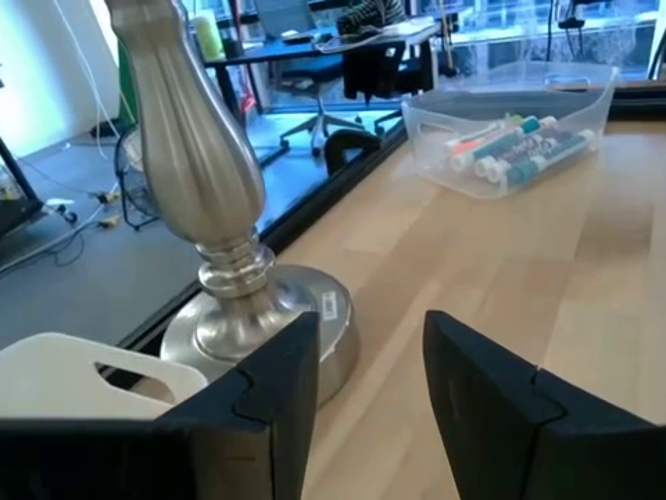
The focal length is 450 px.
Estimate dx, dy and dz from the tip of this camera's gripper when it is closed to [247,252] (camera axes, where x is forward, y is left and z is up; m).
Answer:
(0.140, 0.058, 0.019)

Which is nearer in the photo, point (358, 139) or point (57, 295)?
point (358, 139)

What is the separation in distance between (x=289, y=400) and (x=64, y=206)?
3.287 m

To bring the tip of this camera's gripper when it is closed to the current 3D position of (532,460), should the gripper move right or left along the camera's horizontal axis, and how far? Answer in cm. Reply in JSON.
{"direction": "right", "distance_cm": 1.7}

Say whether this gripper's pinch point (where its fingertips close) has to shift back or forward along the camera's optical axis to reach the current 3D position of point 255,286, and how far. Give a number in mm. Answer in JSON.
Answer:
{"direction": "forward", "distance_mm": 148}

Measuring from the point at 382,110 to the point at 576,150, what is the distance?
2597 mm

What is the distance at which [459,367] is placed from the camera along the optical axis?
8.6 cm

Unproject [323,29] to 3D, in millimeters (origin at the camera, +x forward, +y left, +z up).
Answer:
(2290, 46, 1118)

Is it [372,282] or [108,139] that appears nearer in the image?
[372,282]

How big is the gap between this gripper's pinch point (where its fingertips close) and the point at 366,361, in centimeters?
18.7

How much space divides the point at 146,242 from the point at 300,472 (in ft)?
8.068

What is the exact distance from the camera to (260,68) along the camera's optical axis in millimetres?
3272

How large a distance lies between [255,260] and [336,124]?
9.679ft

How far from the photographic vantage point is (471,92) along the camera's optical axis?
0.578 meters

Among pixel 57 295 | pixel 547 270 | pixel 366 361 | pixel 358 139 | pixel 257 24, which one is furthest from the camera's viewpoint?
pixel 257 24

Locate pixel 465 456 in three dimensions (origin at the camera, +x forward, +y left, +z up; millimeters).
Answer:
(86, -26, -40)

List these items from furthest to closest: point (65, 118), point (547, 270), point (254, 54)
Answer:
point (65, 118), point (254, 54), point (547, 270)

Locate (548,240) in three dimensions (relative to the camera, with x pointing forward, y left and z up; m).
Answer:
(0.362, -0.174, 0.007)

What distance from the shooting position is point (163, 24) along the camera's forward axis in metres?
0.189

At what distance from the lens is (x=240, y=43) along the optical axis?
2.467 m

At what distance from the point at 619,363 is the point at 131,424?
28.5 cm

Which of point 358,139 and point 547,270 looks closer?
point 547,270

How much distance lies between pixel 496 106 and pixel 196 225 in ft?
1.538

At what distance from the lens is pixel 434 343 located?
0.334ft

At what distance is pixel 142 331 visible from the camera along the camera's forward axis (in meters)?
0.329

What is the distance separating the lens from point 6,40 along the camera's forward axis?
11.665 feet

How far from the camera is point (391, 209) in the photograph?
459 millimetres
